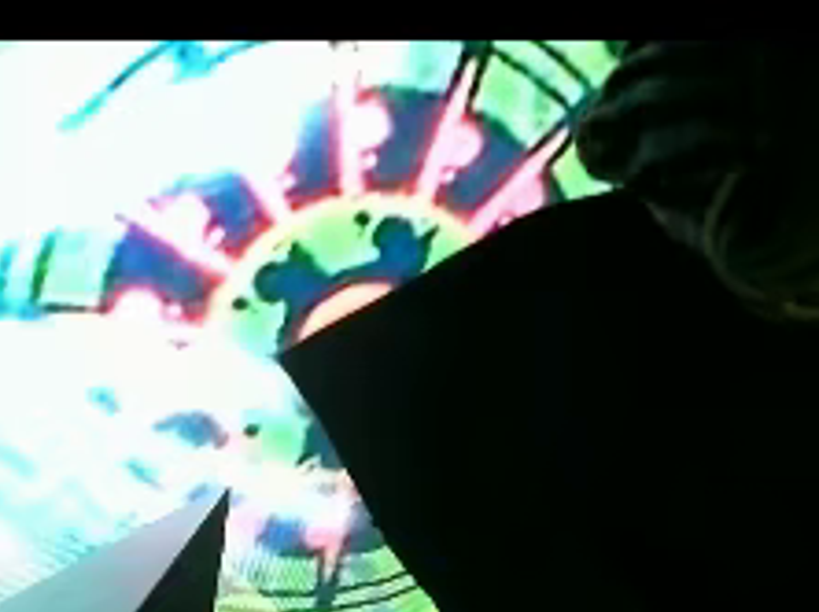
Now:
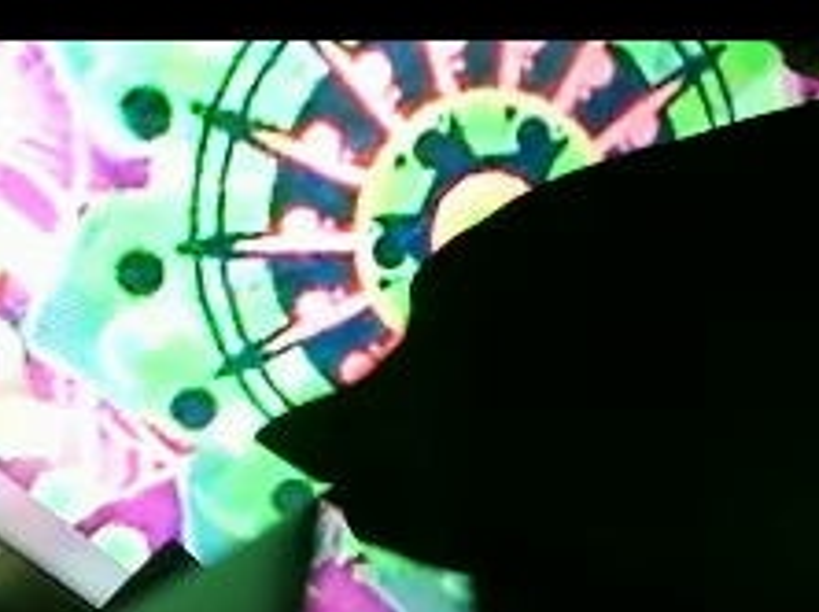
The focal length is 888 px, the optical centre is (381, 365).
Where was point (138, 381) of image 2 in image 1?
out of view
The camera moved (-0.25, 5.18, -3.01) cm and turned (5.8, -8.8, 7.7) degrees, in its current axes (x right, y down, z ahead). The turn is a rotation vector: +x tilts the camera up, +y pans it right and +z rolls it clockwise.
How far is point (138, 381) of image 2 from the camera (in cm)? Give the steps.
Same point in image 1: out of view, so can't triangulate
Estimated depth ≈ 21.1 cm
